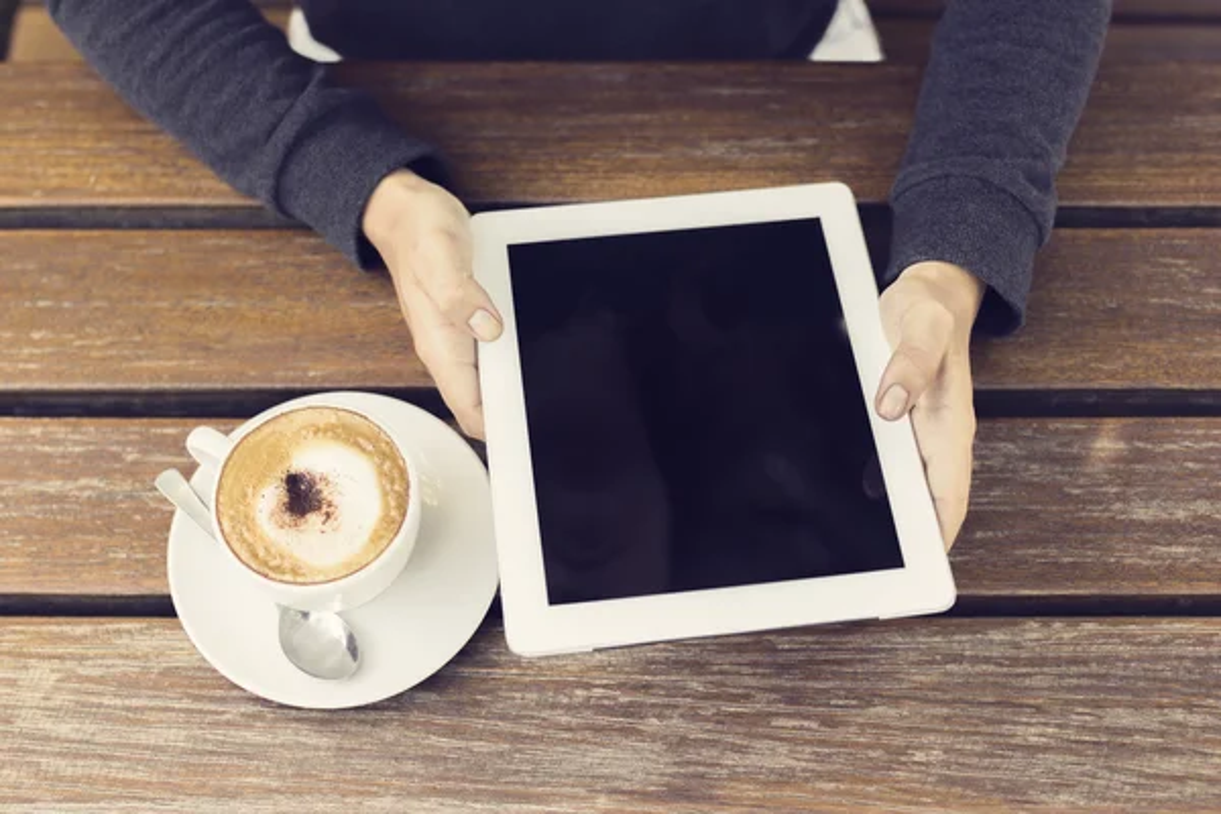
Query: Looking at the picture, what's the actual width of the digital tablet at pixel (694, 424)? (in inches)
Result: roughly 7.8 in
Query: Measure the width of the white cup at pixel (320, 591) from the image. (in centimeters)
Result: roughly 9.1 cm
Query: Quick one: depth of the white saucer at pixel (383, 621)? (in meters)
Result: roughly 0.708 m
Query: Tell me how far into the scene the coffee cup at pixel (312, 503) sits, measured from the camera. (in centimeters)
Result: roughly 70.4 cm
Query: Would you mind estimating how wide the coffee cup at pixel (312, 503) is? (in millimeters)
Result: roughly 92 mm
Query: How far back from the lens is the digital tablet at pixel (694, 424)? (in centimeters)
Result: roughly 70.3 cm
